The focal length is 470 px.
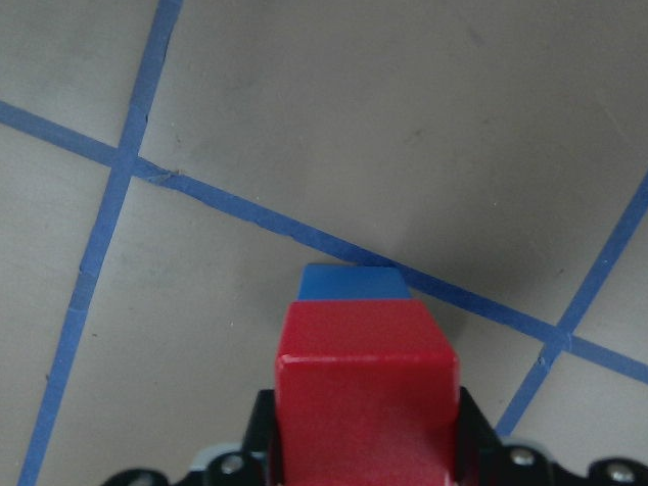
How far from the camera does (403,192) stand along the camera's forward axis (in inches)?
8.93

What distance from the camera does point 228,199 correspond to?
0.230 metres

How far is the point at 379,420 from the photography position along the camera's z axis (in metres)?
0.130

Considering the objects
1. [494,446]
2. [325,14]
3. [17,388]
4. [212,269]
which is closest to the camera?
[494,446]

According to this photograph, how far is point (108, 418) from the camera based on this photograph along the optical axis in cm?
26.5

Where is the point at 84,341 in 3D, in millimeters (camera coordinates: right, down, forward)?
(-127, 52, 253)

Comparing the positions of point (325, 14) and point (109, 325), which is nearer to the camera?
point (325, 14)

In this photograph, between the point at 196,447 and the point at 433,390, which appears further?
the point at 196,447

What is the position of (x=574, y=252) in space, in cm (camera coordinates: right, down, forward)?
(12.4, 0.5, 23.2)

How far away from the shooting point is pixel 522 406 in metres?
0.256

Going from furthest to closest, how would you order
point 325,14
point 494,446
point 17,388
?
1. point 17,388
2. point 325,14
3. point 494,446

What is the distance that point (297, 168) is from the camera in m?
0.225

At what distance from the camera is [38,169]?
228mm

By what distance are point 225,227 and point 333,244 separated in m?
0.054

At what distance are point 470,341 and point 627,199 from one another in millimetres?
103

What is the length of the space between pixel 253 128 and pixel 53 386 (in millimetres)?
180

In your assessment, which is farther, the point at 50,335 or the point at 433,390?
the point at 50,335

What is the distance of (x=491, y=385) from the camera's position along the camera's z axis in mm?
253

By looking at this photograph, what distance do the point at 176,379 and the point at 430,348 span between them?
173 mm

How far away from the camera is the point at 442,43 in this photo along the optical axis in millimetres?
209

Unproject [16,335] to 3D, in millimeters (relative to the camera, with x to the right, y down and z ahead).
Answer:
(-163, 49, 253)

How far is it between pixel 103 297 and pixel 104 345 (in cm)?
2.8

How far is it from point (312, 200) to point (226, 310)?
7.4 cm
